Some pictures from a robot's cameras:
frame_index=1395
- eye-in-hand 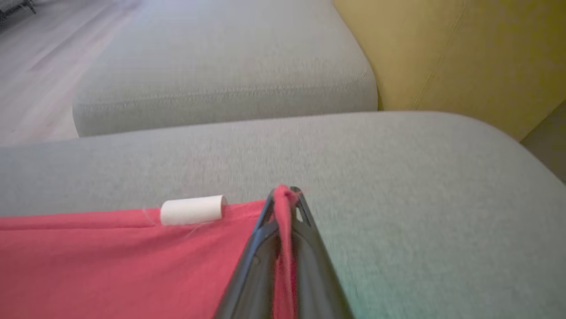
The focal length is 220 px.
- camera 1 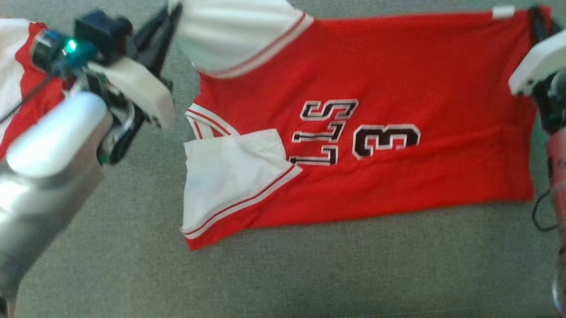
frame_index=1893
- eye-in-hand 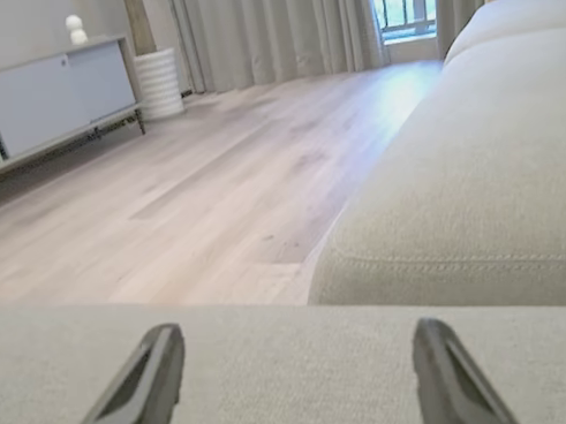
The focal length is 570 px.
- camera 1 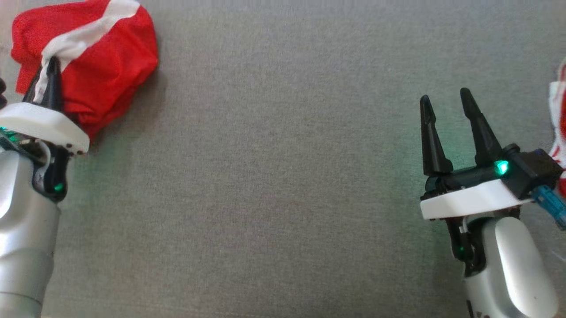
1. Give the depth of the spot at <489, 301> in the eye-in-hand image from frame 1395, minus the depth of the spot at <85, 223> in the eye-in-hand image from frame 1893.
-69.3 inches
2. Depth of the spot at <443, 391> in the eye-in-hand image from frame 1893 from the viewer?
3.4 inches
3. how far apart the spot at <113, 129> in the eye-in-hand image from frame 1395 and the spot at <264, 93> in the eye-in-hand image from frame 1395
10.2 inches
